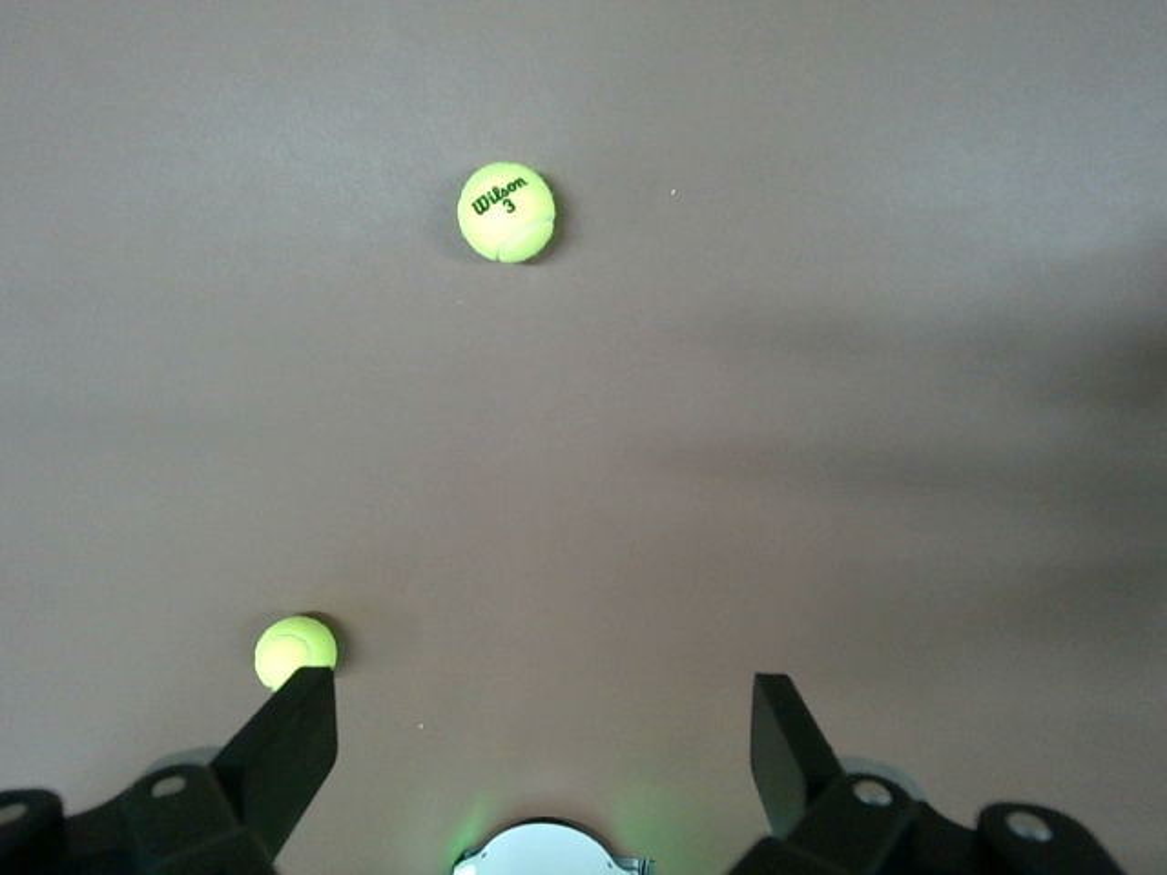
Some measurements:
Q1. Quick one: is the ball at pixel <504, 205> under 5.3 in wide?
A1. yes

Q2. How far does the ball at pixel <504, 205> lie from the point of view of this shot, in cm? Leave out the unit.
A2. 48.1

